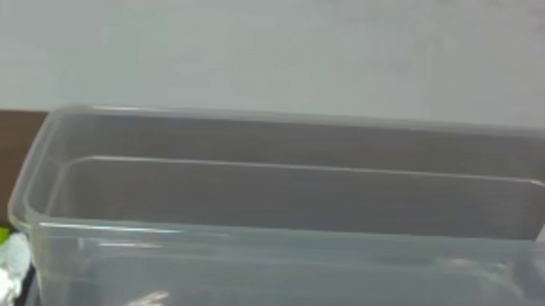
Depth estimate for point (72, 21), please. Reply in plain English.
Point (72, 21) sits about 21.9 in away.
Depth-wise, which is further back, point (148, 178) or point (413, 67)? Reply in plain English.
Probably point (413, 67).
How far away does point (504, 87) sit from the point where this was shot? Reply in plain English.
Somewhere near 25.7 in.
Point (426, 46) closer than 50 in to the lens? Write 1 for yes and 0 for no.
1
Looking at this photo, what's the depth of point (248, 240)? Reply in plain English.
10.6 in.
Not the pixel distance, the real one: how far is point (248, 240) from point (426, 46)? Reply in plain English.
My estimate is 16.0 in.
